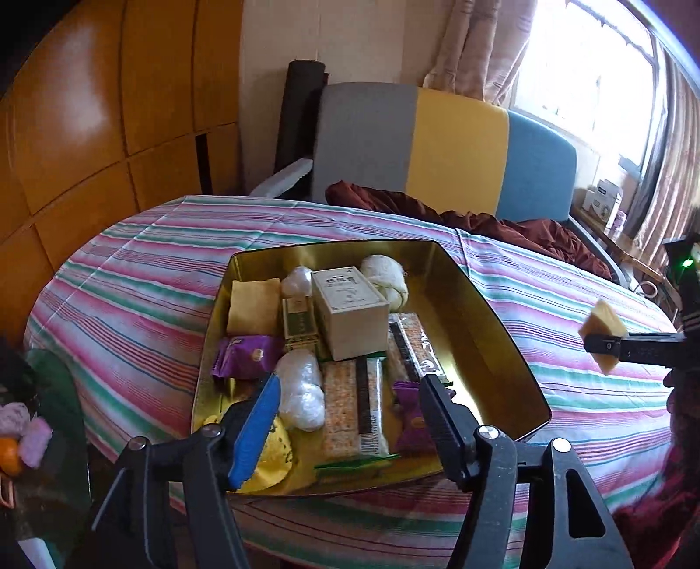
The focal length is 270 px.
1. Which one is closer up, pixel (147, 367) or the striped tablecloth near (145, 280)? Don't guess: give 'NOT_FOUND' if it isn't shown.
Pixel (147, 367), it seems.
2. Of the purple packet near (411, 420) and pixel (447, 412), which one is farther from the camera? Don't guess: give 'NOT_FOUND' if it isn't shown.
It's the purple packet near (411, 420).
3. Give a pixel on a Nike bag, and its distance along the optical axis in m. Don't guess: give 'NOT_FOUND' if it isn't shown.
NOT_FOUND
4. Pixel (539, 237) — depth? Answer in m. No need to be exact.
0.59 meters or so.
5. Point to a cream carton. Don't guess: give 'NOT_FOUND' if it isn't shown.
(350, 313)
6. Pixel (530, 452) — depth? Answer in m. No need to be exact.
Approximately 0.06 meters.
